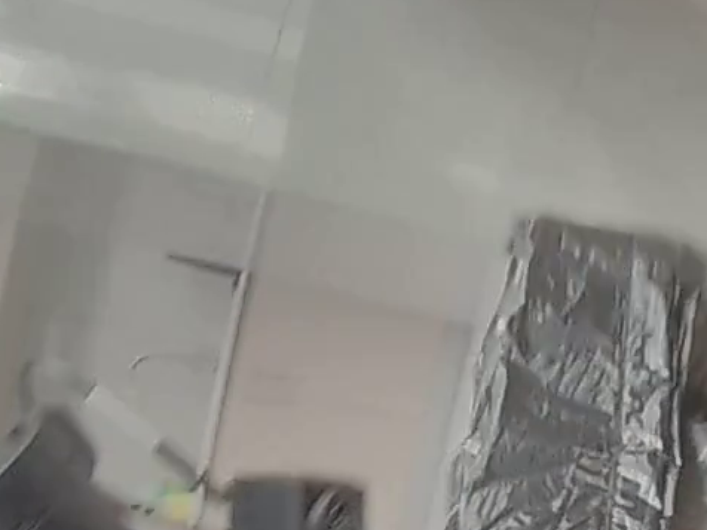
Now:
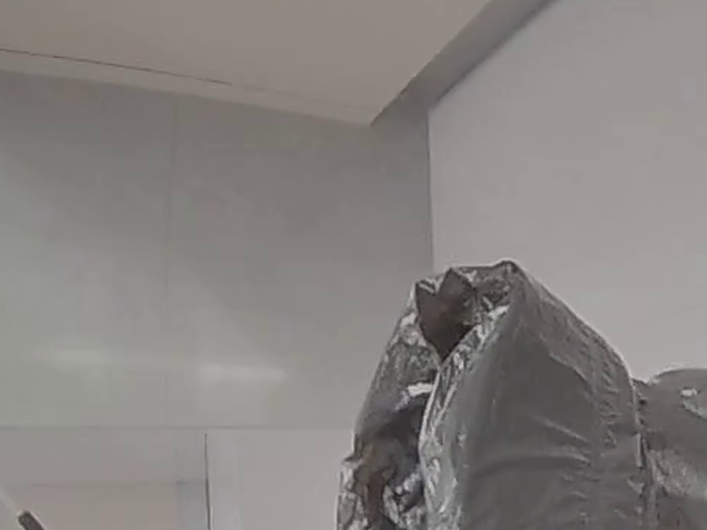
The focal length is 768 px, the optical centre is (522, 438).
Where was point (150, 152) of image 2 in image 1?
[572, 5]
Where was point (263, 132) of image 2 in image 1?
[674, 14]
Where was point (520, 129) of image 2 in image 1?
out of view
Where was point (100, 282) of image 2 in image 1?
[506, 112]
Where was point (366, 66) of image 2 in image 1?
out of view
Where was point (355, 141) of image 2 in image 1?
out of view
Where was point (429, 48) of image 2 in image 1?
out of view
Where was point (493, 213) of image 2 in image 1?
out of view
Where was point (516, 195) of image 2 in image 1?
out of view
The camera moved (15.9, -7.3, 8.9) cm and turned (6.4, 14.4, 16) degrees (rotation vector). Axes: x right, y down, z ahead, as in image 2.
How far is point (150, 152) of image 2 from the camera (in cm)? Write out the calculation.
Match in image 1: (572, 5)
Lens distortion: too large to triangulate
Depth by eye ≈ 92.3 cm
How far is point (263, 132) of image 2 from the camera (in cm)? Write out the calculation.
Match in image 1: (674, 14)
Lens distortion: too large to triangulate
Depth by eye ≈ 101.8 cm
